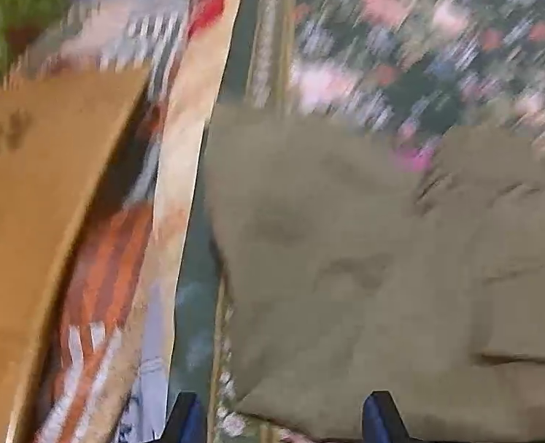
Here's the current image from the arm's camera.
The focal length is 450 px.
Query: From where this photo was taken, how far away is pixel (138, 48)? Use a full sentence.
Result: The photo places pixel (138, 48) at a depth of 23 inches.
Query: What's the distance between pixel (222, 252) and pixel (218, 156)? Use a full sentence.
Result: Taking depth into account, pixel (222, 252) and pixel (218, 156) are 2 inches apart.
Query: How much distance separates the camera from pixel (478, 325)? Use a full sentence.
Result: The camera's distance to pixel (478, 325) comes out to 7 inches.
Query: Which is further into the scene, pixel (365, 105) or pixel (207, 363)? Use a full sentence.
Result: Checking pixel (365, 105) against pixel (207, 363), the farther from the camera turns out to be pixel (365, 105).
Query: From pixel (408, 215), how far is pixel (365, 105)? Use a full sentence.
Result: distance from pixel (408, 215) to pixel (365, 105) is roughly 5 inches
